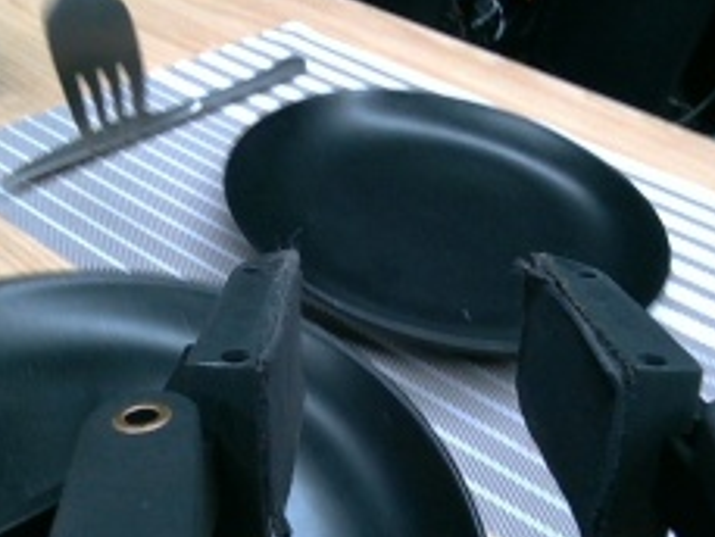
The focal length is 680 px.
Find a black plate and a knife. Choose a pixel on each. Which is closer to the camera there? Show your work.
Black plate: pixel (407, 185), depth ~ 35.7 cm
Knife: pixel (223, 98), depth ~ 40.9 cm
Comparison: 35.7 < 40.9
Closer to the camera: black plate
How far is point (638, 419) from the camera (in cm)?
7.4
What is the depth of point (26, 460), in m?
0.20
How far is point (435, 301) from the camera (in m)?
0.29
